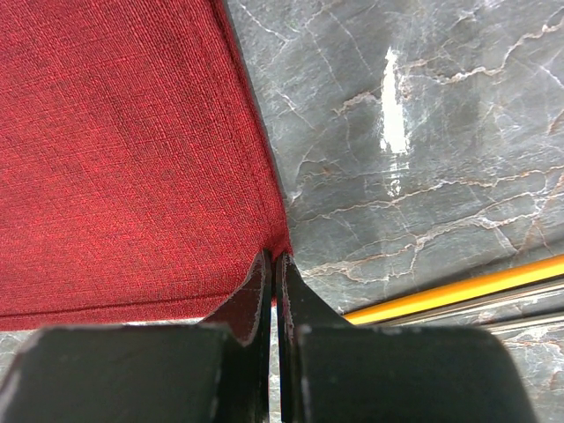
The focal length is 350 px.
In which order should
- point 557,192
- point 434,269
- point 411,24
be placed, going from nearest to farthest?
1. point 411,24
2. point 557,192
3. point 434,269

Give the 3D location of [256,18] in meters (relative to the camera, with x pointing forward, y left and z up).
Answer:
(0.102, 0.007, 0.058)

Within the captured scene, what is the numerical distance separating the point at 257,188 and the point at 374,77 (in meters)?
0.06

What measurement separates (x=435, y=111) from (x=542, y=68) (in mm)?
30

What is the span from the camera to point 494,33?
96mm

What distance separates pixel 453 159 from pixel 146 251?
13.8 centimetres

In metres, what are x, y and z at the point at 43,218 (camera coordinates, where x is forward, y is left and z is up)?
(0.166, 0.115, -0.003)

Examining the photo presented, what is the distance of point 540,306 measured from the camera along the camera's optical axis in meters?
0.15

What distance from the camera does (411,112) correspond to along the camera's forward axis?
112 mm

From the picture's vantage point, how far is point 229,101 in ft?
0.39

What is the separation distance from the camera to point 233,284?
16.7 cm

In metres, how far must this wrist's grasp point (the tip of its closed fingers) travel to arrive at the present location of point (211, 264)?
0.03

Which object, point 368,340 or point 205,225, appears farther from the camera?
point 205,225

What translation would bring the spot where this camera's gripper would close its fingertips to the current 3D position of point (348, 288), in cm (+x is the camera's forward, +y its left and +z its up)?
(1.1, -3.3, -1.5)

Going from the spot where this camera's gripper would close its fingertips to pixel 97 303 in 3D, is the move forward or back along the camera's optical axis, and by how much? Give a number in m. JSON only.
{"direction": "forward", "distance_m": 0.045}

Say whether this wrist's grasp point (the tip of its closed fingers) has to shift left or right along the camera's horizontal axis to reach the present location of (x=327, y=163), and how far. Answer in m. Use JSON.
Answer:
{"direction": "right", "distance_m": 0.019}

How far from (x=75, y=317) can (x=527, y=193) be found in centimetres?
23.4

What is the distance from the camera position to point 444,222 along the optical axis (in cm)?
13.3

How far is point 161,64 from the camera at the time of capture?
11.5 cm

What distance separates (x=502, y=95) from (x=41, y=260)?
0.22 m

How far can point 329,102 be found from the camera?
114 millimetres

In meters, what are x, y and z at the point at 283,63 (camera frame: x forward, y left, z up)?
(0.109, -0.001, 0.047)

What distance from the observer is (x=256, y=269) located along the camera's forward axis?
0.398 ft

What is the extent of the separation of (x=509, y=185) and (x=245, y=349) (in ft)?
0.38

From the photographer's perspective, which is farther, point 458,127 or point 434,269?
point 434,269

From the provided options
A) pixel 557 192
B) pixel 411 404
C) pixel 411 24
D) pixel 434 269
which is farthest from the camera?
pixel 434 269

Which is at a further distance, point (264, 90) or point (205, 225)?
point (205, 225)
